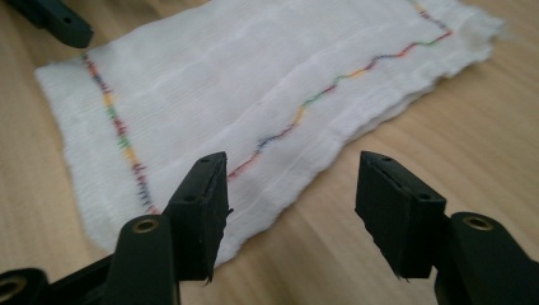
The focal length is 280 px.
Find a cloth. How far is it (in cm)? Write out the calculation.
Position in the image: (254, 95)
Opposite edges: (72, 183), (500, 32)
Size in pixels = √((500 - 72)² + (183 - 32)²) = 454 px
Real size ≈ 28.9 cm
Distance from the camera = focal length × real size / size in pixels = 280 × 28.9 / 454 = 17.8 cm
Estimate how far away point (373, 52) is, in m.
0.184
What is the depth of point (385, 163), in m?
0.083
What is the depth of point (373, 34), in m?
0.193
